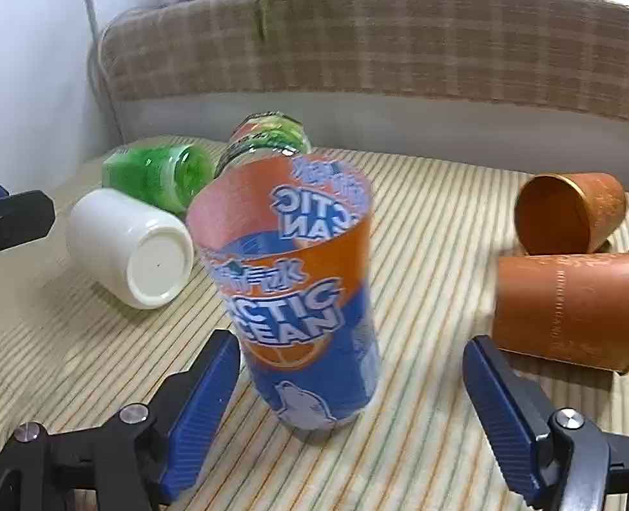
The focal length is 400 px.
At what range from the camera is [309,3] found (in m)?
0.38

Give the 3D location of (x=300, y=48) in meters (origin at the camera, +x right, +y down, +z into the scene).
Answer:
(-0.020, -0.239, 0.415)

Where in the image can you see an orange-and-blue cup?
[303,299]

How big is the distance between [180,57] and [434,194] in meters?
0.40

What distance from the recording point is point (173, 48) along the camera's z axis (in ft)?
1.57

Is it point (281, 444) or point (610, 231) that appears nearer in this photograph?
point (281, 444)

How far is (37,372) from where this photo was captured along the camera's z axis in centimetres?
23.6

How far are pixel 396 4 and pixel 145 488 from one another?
1.389 ft

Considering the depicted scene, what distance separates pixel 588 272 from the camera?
6.57 inches

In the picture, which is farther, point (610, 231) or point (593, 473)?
point (610, 231)

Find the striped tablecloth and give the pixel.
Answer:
(409, 492)

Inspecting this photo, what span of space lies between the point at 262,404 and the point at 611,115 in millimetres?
417

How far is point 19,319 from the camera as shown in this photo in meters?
0.28

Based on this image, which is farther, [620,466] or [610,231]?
[610,231]

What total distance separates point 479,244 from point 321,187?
0.18m

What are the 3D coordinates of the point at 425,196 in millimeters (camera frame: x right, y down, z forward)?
(101, -54, 352)

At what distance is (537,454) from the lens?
0.211 feet

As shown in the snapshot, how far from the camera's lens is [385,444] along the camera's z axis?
183 millimetres

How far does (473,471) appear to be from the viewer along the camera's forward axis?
6.39 inches
